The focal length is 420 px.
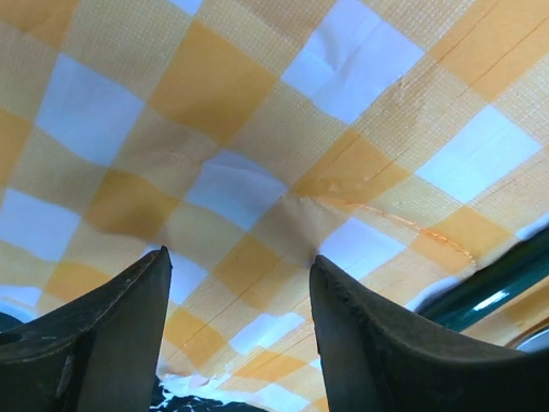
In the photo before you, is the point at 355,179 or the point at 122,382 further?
the point at 355,179

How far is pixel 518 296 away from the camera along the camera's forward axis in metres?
0.165

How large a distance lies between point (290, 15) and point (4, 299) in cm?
16.2

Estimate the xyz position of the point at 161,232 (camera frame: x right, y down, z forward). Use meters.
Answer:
(-0.040, 0.009, 0.145)

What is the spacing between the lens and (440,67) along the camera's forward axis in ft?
0.354

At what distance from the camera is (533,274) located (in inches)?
5.89

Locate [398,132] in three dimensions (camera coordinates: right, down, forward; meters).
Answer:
(0.034, -0.020, 0.120)

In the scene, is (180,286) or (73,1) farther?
(180,286)

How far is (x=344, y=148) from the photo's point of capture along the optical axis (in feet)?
0.404

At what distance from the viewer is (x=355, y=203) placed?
136mm

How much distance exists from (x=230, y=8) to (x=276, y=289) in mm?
102

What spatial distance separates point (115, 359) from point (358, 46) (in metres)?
0.091

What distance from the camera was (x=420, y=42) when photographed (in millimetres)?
104

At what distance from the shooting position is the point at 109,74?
0.358ft

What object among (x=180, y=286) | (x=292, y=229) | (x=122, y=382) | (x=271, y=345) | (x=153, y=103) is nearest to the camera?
(x=122, y=382)

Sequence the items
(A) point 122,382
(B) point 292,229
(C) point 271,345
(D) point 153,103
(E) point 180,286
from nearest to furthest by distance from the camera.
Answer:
(A) point 122,382, (D) point 153,103, (B) point 292,229, (E) point 180,286, (C) point 271,345

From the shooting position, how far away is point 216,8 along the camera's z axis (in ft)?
0.326

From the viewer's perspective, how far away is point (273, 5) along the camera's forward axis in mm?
99

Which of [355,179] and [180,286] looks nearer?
[355,179]

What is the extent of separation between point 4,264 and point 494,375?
0.555 ft

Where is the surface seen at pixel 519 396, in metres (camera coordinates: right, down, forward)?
(0.024, 0.019, 0.043)

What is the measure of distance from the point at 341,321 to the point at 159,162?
2.75 inches

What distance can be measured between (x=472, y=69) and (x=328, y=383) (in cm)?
9.0
